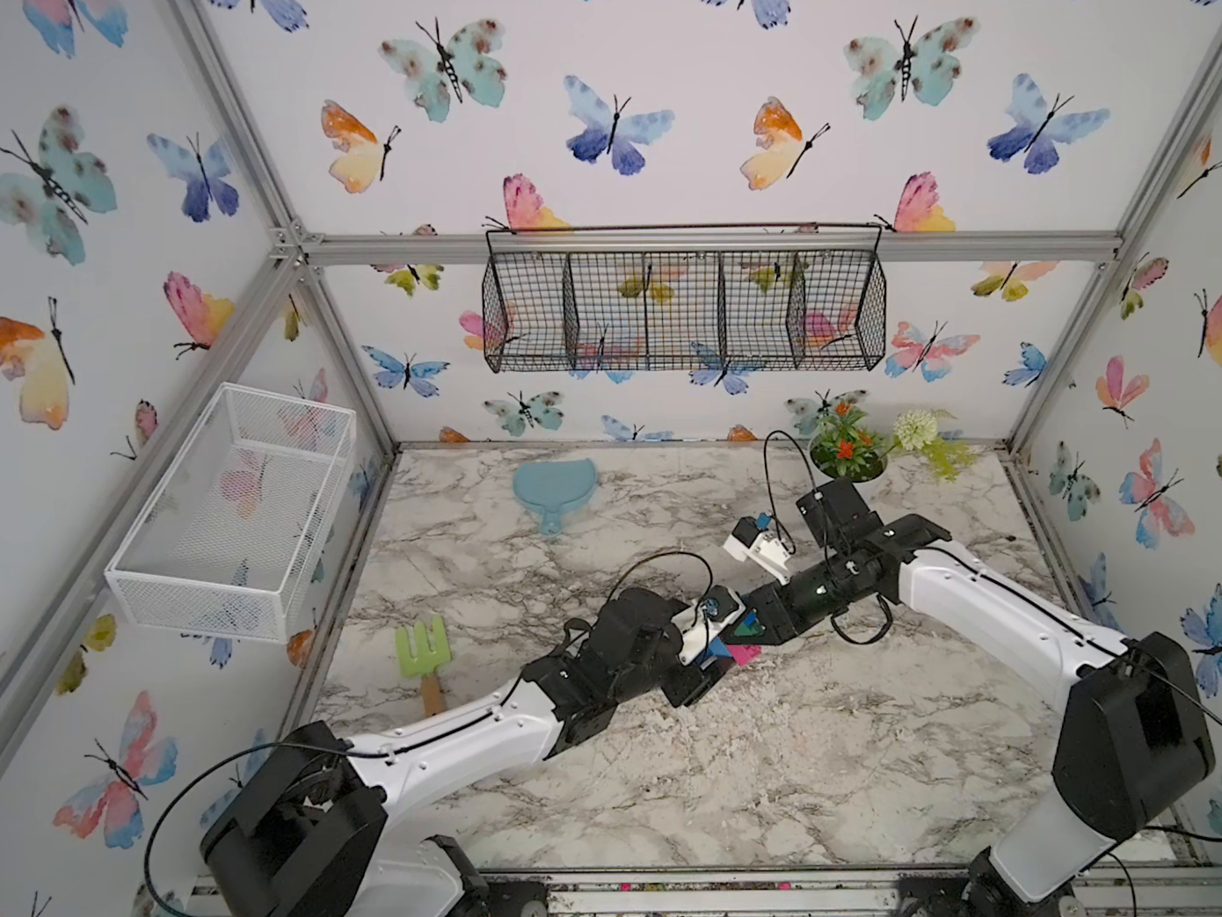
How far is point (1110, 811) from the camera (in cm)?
46.7
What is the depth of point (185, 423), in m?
0.708
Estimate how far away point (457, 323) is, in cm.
107.5
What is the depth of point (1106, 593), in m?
1.033
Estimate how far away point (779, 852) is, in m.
0.801
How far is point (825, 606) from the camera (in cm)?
72.2
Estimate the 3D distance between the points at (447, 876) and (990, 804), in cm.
65.0
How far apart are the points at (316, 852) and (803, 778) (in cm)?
60.4
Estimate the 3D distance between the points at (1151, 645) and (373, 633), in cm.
94.7
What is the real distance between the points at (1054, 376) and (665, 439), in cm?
68.4
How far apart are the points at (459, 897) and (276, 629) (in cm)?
31.9
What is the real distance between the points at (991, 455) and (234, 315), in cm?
121.9
